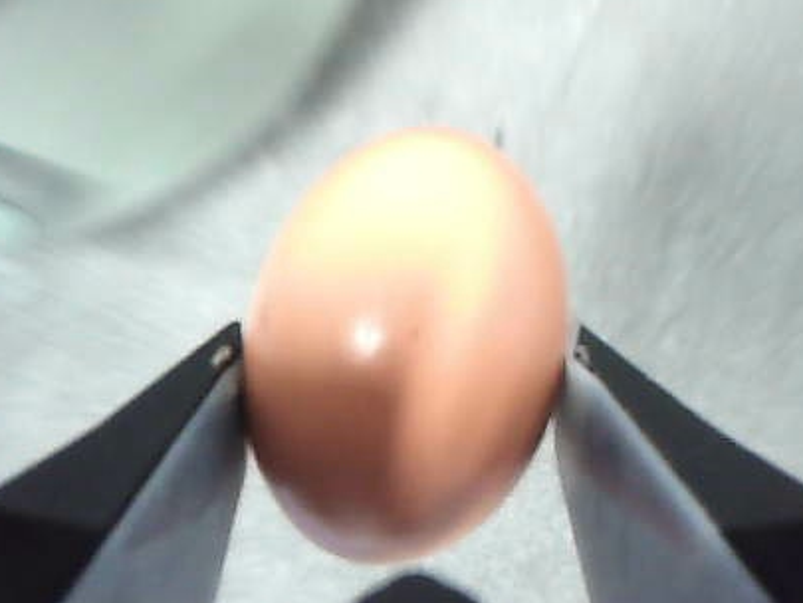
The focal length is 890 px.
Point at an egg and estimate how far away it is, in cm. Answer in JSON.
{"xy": [401, 363], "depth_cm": 10.0}
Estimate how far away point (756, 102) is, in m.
0.275
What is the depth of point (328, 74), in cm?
29.5
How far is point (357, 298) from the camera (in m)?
0.104
